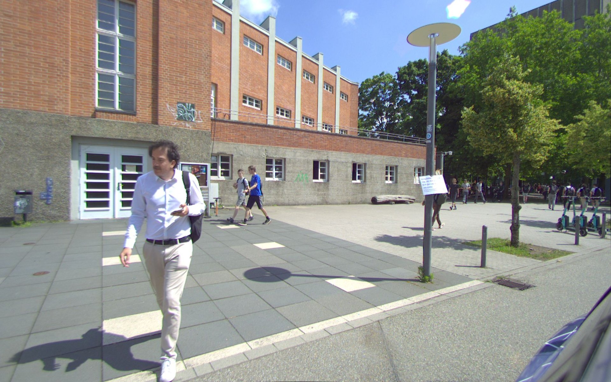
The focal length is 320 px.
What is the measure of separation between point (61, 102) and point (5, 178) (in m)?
2.50

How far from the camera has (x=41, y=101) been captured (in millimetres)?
9139

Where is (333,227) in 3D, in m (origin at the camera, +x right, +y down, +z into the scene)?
(1.00, 1.22, 10.00)

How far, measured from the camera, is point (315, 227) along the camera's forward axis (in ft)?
31.9

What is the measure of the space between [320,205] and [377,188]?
205 inches

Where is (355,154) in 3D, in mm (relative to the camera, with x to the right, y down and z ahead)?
(3329, -1933, 19470)

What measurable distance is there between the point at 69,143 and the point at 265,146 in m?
8.44

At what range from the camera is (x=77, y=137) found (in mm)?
9802

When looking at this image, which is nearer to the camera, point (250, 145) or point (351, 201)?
point (250, 145)

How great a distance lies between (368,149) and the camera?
20.1 meters

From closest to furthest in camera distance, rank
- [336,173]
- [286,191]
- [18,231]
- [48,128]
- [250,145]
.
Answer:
[18,231], [48,128], [250,145], [286,191], [336,173]

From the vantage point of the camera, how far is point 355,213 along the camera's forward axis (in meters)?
14.0

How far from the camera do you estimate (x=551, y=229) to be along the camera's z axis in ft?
36.4

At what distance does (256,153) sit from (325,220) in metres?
6.03

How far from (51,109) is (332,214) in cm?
1009

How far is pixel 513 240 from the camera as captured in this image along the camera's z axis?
822 cm

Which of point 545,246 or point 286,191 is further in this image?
point 286,191

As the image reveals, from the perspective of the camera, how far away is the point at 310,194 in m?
17.8

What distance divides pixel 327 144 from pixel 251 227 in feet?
32.5

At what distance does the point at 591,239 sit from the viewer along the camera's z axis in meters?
9.47

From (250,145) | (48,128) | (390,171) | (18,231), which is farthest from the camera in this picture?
(390,171)

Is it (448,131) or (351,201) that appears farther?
(448,131)

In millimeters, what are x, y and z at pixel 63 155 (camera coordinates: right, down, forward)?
(-7071, -913, 9404)
